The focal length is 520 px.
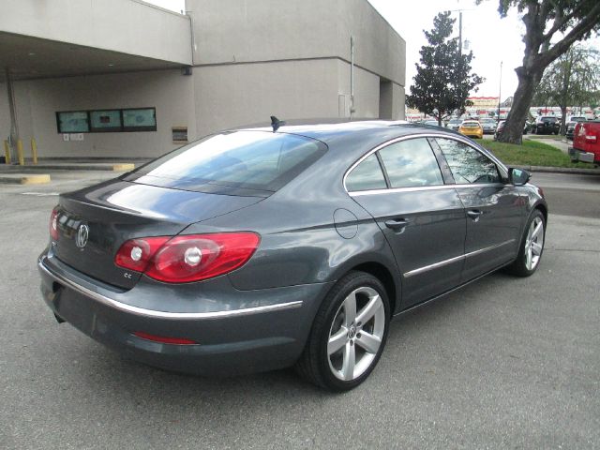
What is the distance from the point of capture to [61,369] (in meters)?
3.15

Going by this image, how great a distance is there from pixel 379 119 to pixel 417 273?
4.21ft

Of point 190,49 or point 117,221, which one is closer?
point 117,221

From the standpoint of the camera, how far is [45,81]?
76.6 feet

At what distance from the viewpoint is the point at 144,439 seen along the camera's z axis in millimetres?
2506

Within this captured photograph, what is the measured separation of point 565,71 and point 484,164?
4030 cm

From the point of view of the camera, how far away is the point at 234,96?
2009 centimetres

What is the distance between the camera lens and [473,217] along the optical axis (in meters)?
3.88

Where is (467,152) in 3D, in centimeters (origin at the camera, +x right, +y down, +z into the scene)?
(134, -58, 417)

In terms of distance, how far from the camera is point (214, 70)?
2019 cm

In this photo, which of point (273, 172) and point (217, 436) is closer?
point (217, 436)

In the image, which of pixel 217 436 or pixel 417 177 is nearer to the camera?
pixel 217 436

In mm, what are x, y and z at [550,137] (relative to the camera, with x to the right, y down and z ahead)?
(20587, -7196, 42781)

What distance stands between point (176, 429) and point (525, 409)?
5.98ft

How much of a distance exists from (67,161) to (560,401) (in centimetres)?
2141

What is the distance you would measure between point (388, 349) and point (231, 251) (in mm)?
1569

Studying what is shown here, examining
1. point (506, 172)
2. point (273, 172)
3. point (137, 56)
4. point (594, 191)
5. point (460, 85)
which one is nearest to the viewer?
point (273, 172)

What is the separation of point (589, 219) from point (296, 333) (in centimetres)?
686

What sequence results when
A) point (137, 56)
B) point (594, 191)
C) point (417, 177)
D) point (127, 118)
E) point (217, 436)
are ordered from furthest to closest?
point (127, 118), point (137, 56), point (594, 191), point (417, 177), point (217, 436)

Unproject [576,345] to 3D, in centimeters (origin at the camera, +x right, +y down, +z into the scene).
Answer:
(188, 82, 354)

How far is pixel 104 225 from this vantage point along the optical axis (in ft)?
8.66

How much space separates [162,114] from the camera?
69.7 ft

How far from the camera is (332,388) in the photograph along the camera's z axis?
113 inches
